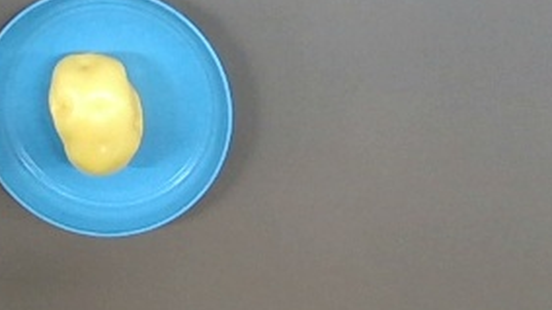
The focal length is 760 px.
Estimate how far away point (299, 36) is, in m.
0.587
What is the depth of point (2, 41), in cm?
57.5
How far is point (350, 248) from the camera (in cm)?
62.3
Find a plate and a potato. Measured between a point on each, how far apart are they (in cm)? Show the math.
Plate: pixel (184, 164), depth ~ 59.9 cm
Potato: pixel (94, 114), depth ~ 53.9 cm
Difference in the image plane ~ 7.5 cm
Depth difference = 59.9 - 53.9 = 6.0 cm
Distance = sqrt(difference in the image plane**2 + depth difference**2) = sqrt(7.5**2 + 6.0**2) = 9.6 cm
